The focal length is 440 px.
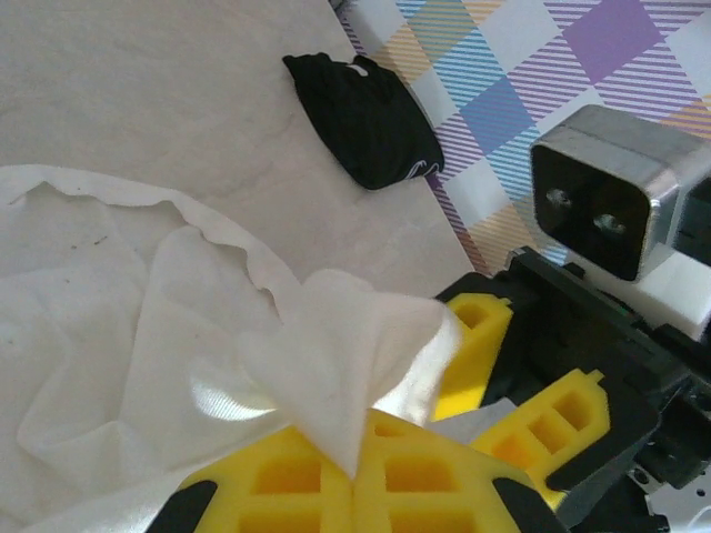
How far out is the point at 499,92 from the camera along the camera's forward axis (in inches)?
26.34

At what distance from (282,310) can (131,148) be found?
177mm

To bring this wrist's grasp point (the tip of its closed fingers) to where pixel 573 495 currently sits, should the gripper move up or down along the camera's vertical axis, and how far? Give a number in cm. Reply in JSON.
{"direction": "down", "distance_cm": 2.8}

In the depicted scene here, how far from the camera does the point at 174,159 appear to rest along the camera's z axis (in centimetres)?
36.6

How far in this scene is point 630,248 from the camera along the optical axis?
128 millimetres

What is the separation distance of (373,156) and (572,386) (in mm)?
437

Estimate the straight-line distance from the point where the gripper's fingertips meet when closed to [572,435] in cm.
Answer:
7.2

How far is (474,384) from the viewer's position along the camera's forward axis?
6.74 inches

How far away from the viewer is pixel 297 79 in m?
0.54

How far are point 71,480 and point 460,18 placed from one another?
0.74 metres

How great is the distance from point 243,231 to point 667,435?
319 mm

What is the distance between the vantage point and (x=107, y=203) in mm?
307

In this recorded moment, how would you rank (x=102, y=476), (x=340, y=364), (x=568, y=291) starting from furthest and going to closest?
(x=102, y=476), (x=568, y=291), (x=340, y=364)

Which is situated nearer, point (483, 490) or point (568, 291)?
point (483, 490)

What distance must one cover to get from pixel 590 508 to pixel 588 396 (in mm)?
41

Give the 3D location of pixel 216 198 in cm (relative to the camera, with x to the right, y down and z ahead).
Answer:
(-11.6, -6.1, 38.0)

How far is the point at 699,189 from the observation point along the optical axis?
109 mm

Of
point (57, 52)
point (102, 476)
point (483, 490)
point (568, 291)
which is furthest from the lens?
point (57, 52)

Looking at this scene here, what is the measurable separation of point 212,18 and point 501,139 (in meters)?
0.45

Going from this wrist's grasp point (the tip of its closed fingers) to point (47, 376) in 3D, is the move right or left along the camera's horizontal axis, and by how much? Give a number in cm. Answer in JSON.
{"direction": "left", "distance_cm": 14.1}

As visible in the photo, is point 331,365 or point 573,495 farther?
point 573,495

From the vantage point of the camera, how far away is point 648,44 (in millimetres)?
556

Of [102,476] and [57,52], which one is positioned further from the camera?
[57,52]

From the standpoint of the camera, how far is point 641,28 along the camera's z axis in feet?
1.82

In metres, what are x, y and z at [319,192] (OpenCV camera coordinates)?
(-0.033, -0.084, 0.486)

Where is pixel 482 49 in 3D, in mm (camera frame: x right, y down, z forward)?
(206, -337, 667)

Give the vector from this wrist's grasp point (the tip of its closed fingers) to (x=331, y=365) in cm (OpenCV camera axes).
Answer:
(-0.5, -1.4, 0.1)
